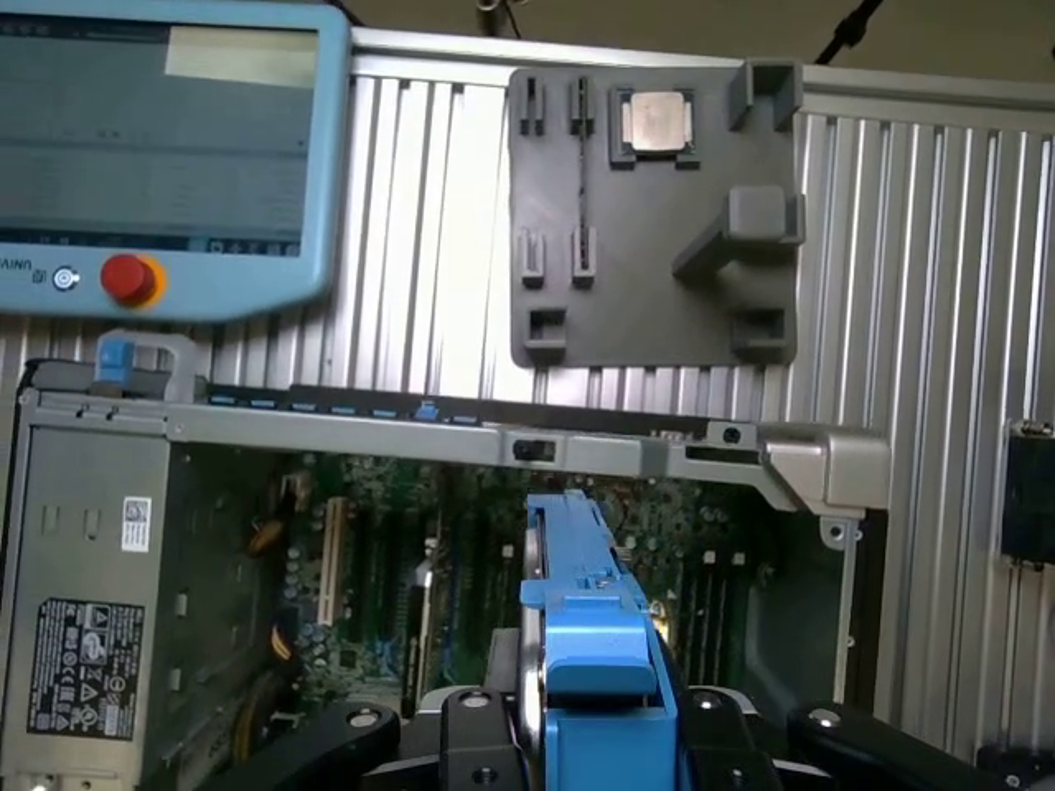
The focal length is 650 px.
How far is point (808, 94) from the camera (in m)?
0.480
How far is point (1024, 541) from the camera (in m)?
0.435
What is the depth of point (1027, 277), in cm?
47.4
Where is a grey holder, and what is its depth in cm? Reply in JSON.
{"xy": [656, 205], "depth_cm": 46.9}
